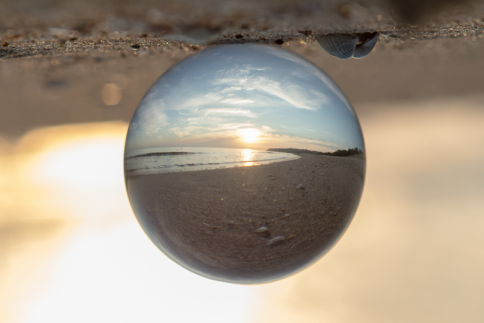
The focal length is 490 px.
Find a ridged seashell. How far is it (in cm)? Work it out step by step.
Position in the image: (349, 44)
Edges: (320, 44), (376, 43)
Size in pixels = sqrt((376 - 320)^2 + (44 - 43)^2) = 56 px
Actual size ≈ 2.0 cm
Depth = focal length * actual size / size in pixels = 490 * 2.0 / 56 = 17.5 cm
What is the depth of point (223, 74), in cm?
15.4
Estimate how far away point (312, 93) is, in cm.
15.6
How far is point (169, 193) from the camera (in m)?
0.161
